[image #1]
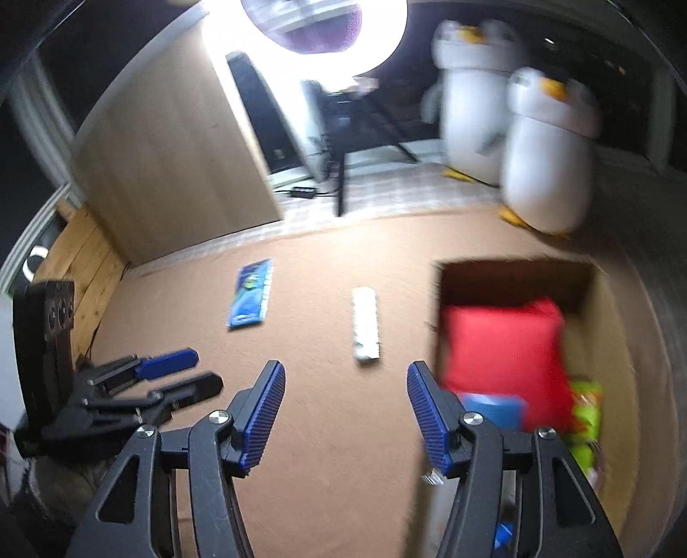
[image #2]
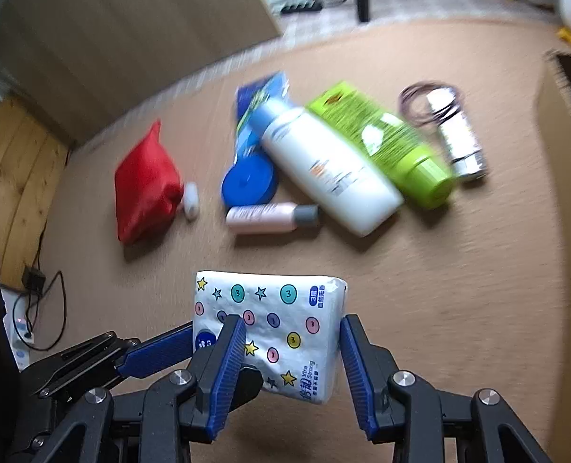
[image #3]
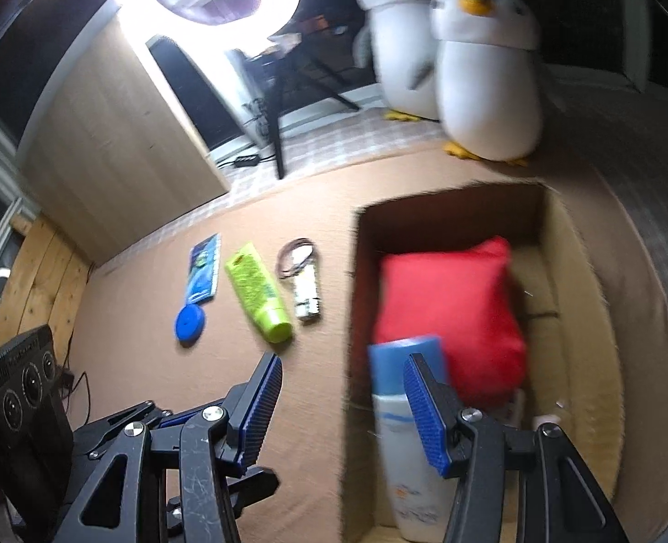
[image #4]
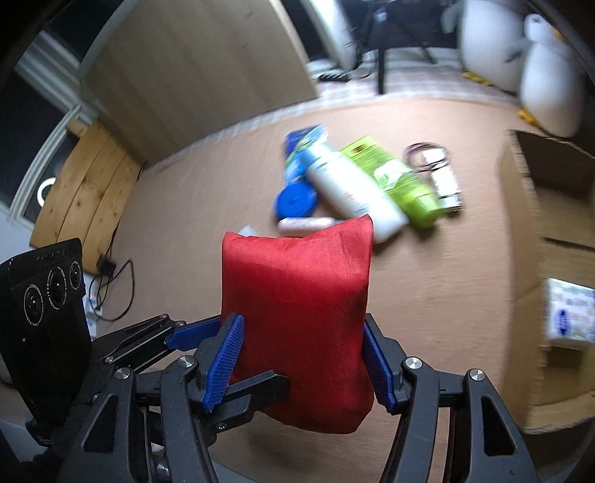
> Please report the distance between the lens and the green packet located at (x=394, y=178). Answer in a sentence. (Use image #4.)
The green packet located at (x=394, y=178) appears at a camera distance of 21.4 cm.
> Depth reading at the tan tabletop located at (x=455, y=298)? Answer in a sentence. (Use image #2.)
The tan tabletop located at (x=455, y=298) appears at a camera distance of 15.0 cm.
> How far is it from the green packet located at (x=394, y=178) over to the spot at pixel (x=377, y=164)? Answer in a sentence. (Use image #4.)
The 3D distance between the green packet located at (x=394, y=178) and the spot at pixel (x=377, y=164) comes to 3.1 cm.
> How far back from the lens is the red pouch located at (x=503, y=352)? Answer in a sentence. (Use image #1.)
The camera is separated from the red pouch located at (x=503, y=352) by 16.5 cm.
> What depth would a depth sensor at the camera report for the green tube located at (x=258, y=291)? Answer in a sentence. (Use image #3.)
Relative to the camera, the green tube located at (x=258, y=291) sits at a depth of 29.5 cm.
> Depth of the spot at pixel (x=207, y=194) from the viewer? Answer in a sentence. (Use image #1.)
Looking through the camera, the spot at pixel (x=207, y=194) is about 43.5 cm away.
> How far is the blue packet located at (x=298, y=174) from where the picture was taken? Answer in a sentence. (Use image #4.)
The blue packet located at (x=298, y=174) is at a depth of 28.0 cm.
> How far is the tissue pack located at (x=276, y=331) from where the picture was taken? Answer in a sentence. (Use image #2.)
Along the camera's viewing axis, the tissue pack located at (x=276, y=331) is 11.5 cm out.
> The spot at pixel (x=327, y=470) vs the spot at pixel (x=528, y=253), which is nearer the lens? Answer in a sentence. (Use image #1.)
Comparing the spot at pixel (x=327, y=470) with the spot at pixel (x=528, y=253), the nearer to the camera is the spot at pixel (x=327, y=470).
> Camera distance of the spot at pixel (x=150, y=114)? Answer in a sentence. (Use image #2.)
The spot at pixel (x=150, y=114) has a depth from the camera of 41.9 cm.
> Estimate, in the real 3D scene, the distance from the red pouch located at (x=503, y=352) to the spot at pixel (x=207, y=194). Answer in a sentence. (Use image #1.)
The distance of the red pouch located at (x=503, y=352) from the spot at pixel (x=207, y=194) is about 52.4 cm.
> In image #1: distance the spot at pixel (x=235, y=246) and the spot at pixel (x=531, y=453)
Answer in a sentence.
In the real scene, the spot at pixel (x=235, y=246) and the spot at pixel (x=531, y=453) are separated by 50.4 cm, point to point.
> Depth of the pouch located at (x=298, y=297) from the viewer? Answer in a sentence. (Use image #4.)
From the look of it, the pouch located at (x=298, y=297) is 10.2 cm from the camera.
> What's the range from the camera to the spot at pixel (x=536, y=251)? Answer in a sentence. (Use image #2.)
From the lens, the spot at pixel (x=536, y=251) is about 13.3 cm away.
